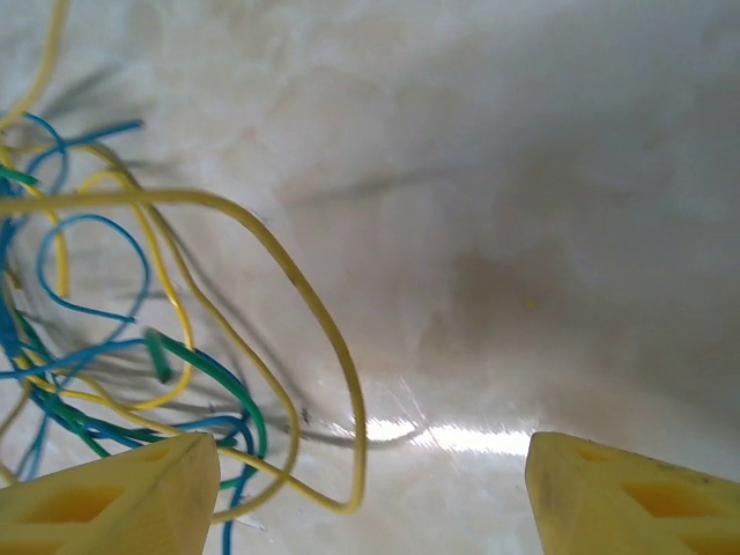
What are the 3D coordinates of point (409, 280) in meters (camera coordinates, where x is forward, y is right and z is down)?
(0.133, 0.012, -0.001)

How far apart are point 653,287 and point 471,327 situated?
4.5 cm

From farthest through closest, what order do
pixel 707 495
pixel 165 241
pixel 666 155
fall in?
pixel 165 241 > pixel 666 155 > pixel 707 495

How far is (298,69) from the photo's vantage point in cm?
14.2

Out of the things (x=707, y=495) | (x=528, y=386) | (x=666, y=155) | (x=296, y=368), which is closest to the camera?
(x=707, y=495)

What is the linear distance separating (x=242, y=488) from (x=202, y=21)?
0.544 feet

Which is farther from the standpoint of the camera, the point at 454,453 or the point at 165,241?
the point at 165,241

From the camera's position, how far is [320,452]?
15.6cm

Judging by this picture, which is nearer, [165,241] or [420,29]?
[420,29]

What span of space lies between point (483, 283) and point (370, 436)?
2.45 inches

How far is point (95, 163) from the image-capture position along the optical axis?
197 millimetres

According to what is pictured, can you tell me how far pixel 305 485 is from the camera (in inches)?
6.34

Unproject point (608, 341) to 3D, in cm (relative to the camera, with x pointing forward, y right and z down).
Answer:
(11.0, 5.8, 1.4)

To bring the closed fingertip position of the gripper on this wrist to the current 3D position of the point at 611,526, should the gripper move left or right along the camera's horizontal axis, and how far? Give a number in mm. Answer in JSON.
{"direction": "right", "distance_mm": 33}

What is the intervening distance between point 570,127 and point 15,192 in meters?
0.250

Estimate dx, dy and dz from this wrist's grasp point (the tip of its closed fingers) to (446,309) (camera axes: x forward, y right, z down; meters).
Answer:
(0.035, 0.021, -0.028)

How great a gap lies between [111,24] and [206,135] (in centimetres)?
7.0

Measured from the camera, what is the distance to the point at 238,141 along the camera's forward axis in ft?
0.516

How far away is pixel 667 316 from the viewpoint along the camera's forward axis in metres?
0.103

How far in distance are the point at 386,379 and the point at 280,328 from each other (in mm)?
43

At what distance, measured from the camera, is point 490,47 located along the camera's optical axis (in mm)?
115

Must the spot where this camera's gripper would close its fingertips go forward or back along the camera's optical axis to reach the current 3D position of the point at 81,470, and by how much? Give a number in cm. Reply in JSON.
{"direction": "back", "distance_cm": 1.9}

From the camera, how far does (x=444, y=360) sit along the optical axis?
13.1cm

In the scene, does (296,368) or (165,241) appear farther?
(165,241)

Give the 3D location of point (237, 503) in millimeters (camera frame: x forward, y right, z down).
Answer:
(163, -48, 80)

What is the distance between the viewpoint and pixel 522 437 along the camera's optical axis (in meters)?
0.123

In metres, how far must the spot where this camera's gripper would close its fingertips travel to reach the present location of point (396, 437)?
0.050
